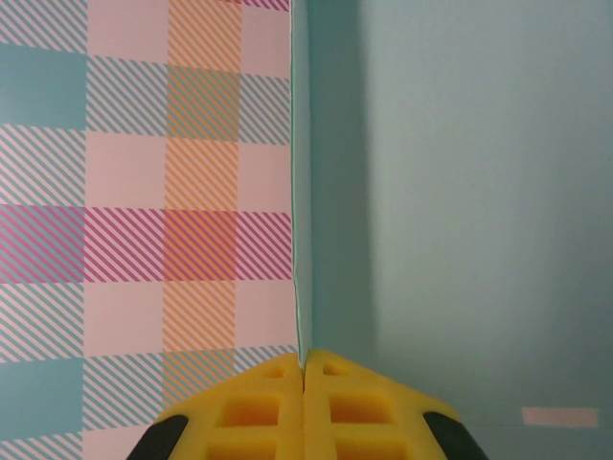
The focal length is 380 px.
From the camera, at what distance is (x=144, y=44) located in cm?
44.6

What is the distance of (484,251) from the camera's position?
4.72 inches

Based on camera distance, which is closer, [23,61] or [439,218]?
[439,218]

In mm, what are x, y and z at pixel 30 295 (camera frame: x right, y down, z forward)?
(-305, 73, 419)

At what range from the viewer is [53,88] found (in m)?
0.42

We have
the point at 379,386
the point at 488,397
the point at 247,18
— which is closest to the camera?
the point at 379,386

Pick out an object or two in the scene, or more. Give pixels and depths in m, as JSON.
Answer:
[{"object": "plaid wall", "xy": [143, 191], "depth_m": 0.449}]

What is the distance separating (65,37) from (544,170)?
504 mm

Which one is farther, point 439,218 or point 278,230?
point 278,230

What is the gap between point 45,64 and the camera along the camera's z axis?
420 millimetres

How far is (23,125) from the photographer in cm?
41.5

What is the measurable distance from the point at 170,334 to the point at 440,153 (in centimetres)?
42.2

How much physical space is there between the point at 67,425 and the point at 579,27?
56.0 centimetres

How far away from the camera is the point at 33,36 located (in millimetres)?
416

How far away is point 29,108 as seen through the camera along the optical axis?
416 millimetres

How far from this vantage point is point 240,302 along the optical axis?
0.48 m

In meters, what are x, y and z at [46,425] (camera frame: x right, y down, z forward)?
(-0.292, 0.223, 0.427)

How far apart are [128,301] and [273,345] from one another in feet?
0.62
